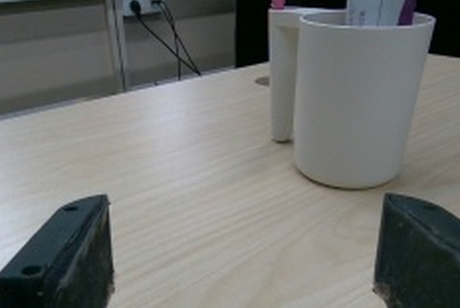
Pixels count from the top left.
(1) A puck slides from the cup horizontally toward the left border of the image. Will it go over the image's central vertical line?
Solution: Yes
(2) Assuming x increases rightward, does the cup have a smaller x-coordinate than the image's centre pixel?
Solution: No
